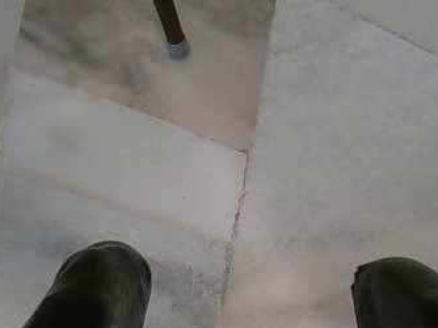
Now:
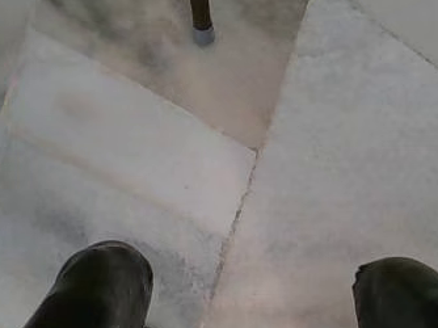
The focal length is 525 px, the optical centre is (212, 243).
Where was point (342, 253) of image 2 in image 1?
[347, 241]
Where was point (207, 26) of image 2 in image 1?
[180, 39]
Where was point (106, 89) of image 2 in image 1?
[92, 115]
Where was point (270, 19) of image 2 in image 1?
[242, 22]
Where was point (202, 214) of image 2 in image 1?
[202, 222]
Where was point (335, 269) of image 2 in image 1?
[341, 257]
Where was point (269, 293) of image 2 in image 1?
[279, 290]
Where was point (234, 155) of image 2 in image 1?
[225, 160]
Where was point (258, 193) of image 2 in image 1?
[255, 193]
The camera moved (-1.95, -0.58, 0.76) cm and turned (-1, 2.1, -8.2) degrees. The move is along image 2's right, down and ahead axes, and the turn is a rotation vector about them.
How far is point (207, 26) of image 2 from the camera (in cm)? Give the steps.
Same point in image 1: (180, 39)
Lens distortion: small
Corrected for the turn = (180, 39) rotated by (1, -2.1, 8.2) degrees = (191, 24)
Shift in x = 191 - 207 = -16 px
Pixels from centre = 191 - 212 = -21 px
Depth = (focal length · move right - pixels from centre · move ahead) / shift = (525 · (-1.95) - (-21) · 0.76) / (-16) = (-1023.75 - (-15.96)) / (-16) = -1007.79 / (-16) = 63.0 cm
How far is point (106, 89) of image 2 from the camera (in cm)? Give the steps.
Same point in image 1: (92, 115)
Lens distortion: small
Corrected for the turn = (92, 115) rotated by (1, -2.1, 8.2) degrees = (92, 87)
Shift in x = 92 - 106 = -14 px
Pixels from centre = 92 - 212 = -120 px
Depth = (focal length · move right - pixels from centre · move ahead) / shift = (525 · (-1.95) - (-120) · 0.76) / (-14) = (-1023.75 - (-91.2)) / (-14) = -932.55 / (-14) = 66.6 cm
